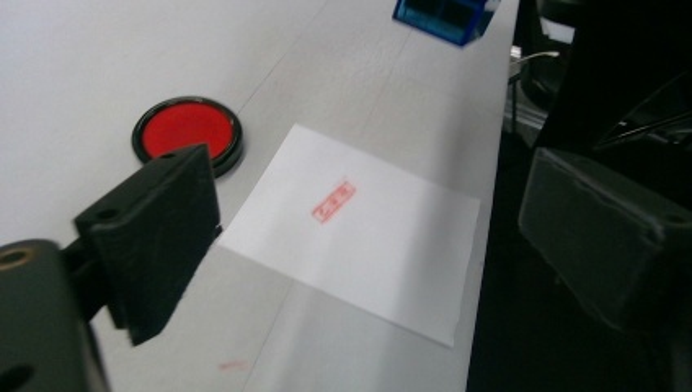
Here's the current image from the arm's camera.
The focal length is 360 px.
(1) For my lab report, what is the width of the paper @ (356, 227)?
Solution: Something like 14.6 cm.
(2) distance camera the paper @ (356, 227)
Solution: Somewhere near 23.0 cm.
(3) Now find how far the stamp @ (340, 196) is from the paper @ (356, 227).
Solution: About 2.5 cm apart.
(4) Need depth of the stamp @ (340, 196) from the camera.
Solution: Close to 24.1 cm.
